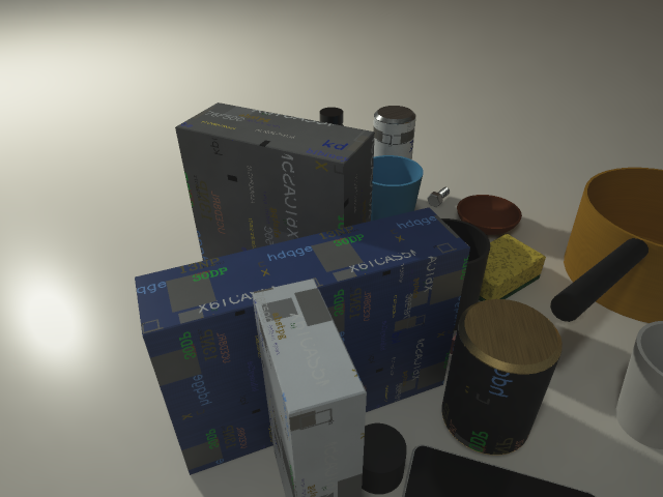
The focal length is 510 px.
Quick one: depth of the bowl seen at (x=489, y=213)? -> About 68.6cm
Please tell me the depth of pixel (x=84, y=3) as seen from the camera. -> About 178.9cm
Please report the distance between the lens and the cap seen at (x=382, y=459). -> About 37.7cm
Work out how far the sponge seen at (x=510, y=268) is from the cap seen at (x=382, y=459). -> About 26.9cm
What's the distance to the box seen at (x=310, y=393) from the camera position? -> About 24.7cm
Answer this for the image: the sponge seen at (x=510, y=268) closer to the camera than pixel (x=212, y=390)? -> No
